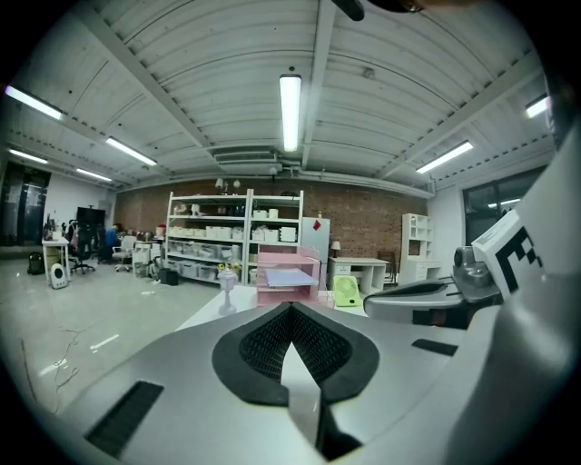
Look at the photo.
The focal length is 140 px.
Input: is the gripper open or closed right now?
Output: it looks open
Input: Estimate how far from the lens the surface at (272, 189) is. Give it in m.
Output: I'd estimate 3.1 metres.
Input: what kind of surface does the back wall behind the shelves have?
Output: reddish-brown brick
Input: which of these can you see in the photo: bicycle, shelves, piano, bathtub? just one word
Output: shelves
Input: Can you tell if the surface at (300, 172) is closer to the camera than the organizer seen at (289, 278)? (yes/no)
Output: No.
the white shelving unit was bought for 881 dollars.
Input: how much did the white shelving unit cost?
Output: it cost 881 dollars.
